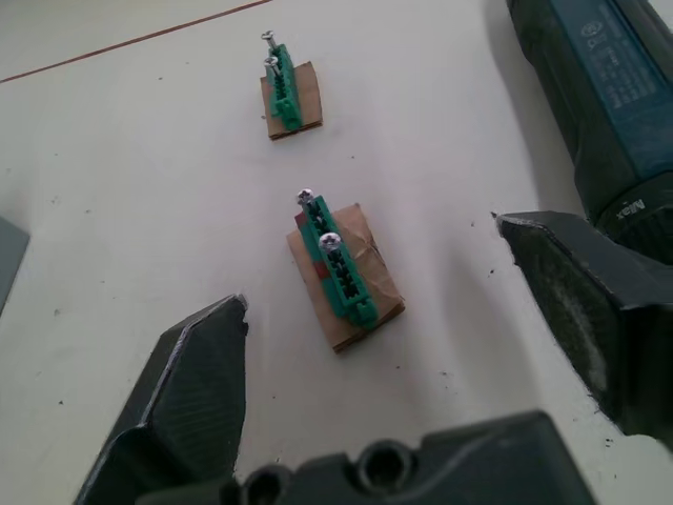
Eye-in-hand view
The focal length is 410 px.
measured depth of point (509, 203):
13.9 cm
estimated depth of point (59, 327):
14.0 cm
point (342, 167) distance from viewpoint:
15.1 cm
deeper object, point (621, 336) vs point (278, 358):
point (278, 358)
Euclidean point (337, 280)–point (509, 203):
6.7 cm
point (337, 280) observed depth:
11.8 cm
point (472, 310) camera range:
12.2 cm
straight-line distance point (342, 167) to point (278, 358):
7.2 cm
